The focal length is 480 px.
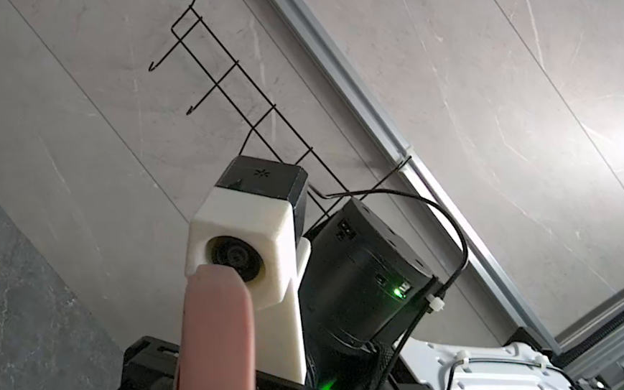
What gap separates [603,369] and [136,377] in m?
0.786

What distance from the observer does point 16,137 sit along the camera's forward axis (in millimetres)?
657

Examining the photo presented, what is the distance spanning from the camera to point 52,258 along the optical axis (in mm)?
687

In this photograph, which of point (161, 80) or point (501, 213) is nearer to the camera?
point (161, 80)

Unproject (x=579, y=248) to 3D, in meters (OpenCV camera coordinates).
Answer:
(0.368, 0.075, 0.776)

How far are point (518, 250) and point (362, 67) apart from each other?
335 millimetres

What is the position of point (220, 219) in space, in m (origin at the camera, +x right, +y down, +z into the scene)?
(-0.032, 0.008, 0.161)

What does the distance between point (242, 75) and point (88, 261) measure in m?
0.354

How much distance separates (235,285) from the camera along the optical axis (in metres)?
0.076

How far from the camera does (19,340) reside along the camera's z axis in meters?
0.474

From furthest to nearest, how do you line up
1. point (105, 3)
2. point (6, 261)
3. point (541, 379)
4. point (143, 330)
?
point (143, 330), point (105, 3), point (6, 261), point (541, 379)

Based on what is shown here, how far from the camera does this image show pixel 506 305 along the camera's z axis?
29.99 inches

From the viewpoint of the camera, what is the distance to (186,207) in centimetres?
70.2

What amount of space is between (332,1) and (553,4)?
0.288 meters

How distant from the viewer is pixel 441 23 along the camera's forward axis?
27.87 inches

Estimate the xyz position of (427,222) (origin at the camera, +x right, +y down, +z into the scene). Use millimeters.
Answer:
(157, 39, 743)

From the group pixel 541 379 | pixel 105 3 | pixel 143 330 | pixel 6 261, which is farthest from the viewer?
pixel 143 330

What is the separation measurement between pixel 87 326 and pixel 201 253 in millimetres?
544

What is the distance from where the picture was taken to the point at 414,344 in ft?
1.142

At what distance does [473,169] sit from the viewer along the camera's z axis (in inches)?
29.23

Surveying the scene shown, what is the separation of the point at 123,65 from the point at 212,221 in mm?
586

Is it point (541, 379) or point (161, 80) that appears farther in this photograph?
point (161, 80)

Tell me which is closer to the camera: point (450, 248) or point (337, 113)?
point (337, 113)
